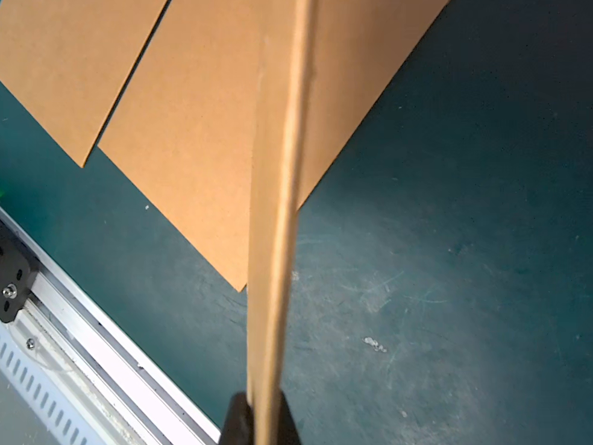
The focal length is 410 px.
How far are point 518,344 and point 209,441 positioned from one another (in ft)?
0.740

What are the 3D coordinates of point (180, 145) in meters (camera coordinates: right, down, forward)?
(-0.091, -0.057, 0.305)

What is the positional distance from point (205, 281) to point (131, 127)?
13.3 centimetres

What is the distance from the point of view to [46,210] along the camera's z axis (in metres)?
0.355

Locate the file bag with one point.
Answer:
(287, 69)

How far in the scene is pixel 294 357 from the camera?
0.966ft

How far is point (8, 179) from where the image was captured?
0.367 meters

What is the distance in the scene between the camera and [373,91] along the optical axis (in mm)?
260

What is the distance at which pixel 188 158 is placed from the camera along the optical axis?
0.304 m

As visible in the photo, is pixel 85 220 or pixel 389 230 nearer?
pixel 389 230

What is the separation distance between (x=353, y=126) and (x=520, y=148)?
0.308 ft

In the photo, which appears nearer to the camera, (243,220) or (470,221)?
(470,221)

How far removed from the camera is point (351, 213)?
10.74 inches

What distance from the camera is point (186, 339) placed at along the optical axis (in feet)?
1.051

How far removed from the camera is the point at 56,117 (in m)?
0.341

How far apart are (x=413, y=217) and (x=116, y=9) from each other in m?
0.278

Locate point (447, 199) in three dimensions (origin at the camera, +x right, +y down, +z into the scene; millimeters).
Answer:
(89, -14, 256)
